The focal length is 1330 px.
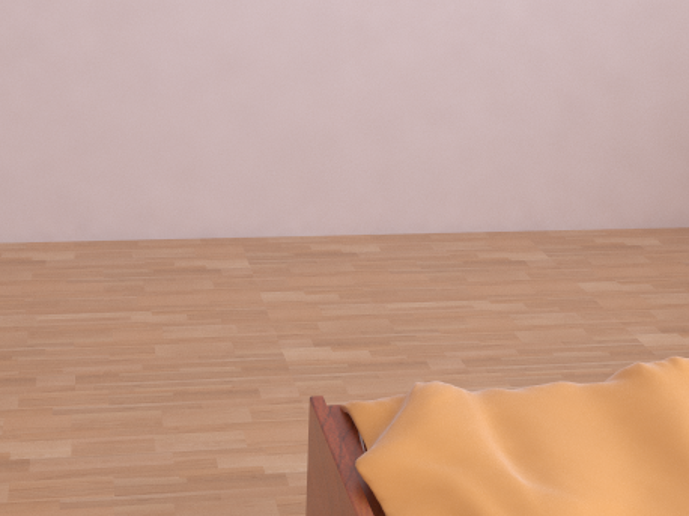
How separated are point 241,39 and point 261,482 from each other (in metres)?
1.53

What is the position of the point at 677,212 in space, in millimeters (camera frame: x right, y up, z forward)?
(979, 134, 3924)

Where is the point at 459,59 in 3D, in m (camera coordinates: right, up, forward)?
(0.32, 0.55, 3.65)

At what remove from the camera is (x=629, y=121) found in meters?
3.81

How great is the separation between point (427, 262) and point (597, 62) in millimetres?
775

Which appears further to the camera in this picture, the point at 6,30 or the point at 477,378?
the point at 6,30

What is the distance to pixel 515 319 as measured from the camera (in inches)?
124

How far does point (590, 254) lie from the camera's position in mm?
3652

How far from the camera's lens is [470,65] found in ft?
12.0

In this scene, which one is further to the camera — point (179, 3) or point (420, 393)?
point (179, 3)

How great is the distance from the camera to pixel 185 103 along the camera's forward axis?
3.55 m

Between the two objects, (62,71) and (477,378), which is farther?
(62,71)

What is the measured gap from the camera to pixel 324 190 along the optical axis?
12.1 ft

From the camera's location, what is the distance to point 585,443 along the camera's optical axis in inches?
70.1

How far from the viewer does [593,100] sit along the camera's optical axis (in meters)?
3.76

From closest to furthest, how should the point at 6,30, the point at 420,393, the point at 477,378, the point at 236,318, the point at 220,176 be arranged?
1. the point at 420,393
2. the point at 477,378
3. the point at 236,318
4. the point at 6,30
5. the point at 220,176

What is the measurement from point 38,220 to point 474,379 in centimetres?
138

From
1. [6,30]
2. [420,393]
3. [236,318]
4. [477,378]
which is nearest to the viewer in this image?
[420,393]

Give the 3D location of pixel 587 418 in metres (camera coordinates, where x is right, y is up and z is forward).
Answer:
(0.33, -0.22, 1.86)

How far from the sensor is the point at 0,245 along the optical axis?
3.55m

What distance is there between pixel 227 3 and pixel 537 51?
88cm

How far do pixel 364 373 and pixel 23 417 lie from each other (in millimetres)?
699

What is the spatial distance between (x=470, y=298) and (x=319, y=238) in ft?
1.94
